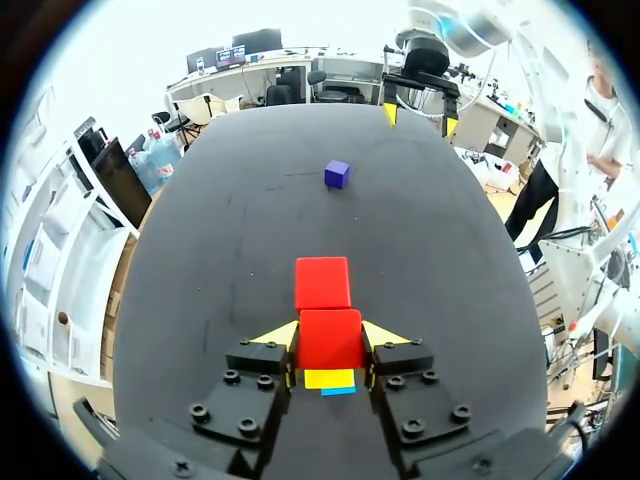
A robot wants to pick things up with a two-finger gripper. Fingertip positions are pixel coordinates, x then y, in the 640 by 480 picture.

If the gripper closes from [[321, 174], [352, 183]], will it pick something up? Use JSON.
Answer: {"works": true}

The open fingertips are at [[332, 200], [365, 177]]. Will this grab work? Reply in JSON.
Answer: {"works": false, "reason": "slips"}

